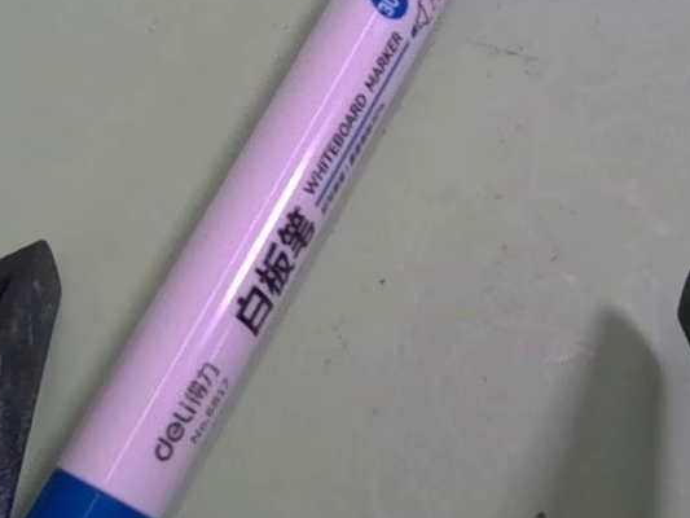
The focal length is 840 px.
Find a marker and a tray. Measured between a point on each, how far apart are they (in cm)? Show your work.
Marker: at (246, 288), depth ~ 10.3 cm
Tray: at (647, 42), depth ~ 13.1 cm
Difference across the image ~ 7.3 cm
Depth difference = 13.1 - 10.3 = 2.8 cm
Distance = sqrt(difference across the image**2 + depth difference**2) = sqrt(7.3**2 + 2.8**2) = 7.8 cm
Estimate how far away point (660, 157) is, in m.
0.127
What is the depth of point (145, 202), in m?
0.115
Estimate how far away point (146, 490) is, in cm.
9.8
